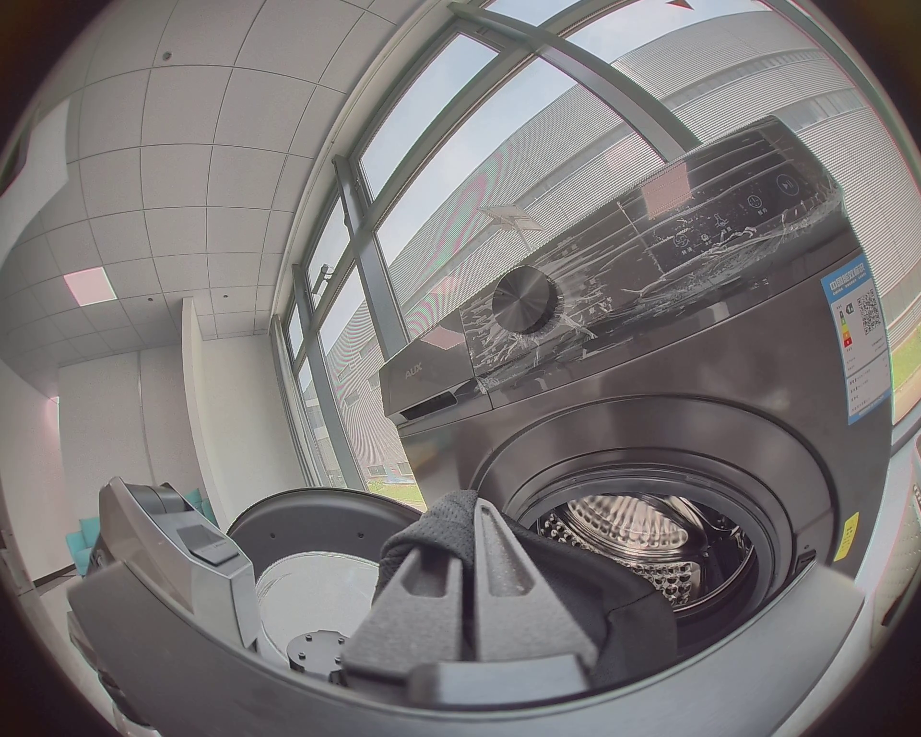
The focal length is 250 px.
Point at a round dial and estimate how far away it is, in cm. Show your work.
Location: (525, 295)
Edges: (511, 331), (538, 269)
Size in pixels = √((538 − 511)² + (331 − 269)²) = 68 px
Real size ≈ 5.8 cm
Depth = focal length × real size ÷ size in pixels = 250 × 5.8 ÷ 68 = 21.3 cm
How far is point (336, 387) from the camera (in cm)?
229.9
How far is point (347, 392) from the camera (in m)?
2.157
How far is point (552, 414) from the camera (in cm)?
22.0
